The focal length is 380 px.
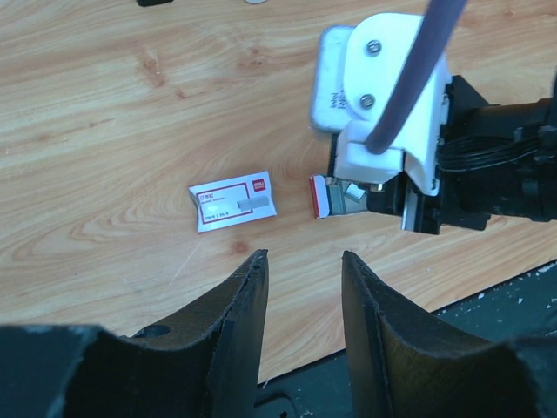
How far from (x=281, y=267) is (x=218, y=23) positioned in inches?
8.86

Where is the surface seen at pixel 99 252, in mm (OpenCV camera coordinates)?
(-144, 36, 315)

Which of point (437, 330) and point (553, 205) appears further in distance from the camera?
point (553, 205)

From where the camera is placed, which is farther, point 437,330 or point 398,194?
point 398,194

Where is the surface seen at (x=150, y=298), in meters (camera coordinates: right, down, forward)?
(-0.105, 0.074, 0.317)

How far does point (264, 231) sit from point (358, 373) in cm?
24.1

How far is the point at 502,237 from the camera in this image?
359 mm

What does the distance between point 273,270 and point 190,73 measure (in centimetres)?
18.7

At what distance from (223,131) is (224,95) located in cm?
3.3

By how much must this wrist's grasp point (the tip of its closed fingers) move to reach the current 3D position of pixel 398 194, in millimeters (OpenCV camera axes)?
(48, -26, 30)

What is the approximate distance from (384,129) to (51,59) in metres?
0.32

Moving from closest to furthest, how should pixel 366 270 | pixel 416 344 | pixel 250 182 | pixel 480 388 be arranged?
1. pixel 480 388
2. pixel 416 344
3. pixel 366 270
4. pixel 250 182

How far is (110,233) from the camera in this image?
1.041 ft

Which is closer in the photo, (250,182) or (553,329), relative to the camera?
(250,182)

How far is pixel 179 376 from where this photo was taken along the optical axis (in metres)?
0.05

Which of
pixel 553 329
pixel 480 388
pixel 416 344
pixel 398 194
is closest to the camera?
pixel 480 388

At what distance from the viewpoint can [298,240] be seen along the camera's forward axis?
1.099 ft

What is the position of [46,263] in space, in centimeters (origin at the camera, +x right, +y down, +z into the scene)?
(-18.3, 4.3, 31.0)

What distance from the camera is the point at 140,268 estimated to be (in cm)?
31.8

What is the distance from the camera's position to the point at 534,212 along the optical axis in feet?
0.54

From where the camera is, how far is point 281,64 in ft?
1.14

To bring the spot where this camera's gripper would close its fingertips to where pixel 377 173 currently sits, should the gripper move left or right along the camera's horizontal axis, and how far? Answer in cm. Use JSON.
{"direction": "right", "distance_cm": 2.1}

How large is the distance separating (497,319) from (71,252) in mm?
387

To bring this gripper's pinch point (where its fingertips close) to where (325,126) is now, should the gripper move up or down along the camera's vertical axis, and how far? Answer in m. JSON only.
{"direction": "up", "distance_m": 0.049}

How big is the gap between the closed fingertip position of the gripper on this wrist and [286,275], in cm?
18.7

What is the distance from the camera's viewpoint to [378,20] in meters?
0.13

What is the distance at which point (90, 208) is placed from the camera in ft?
1.04
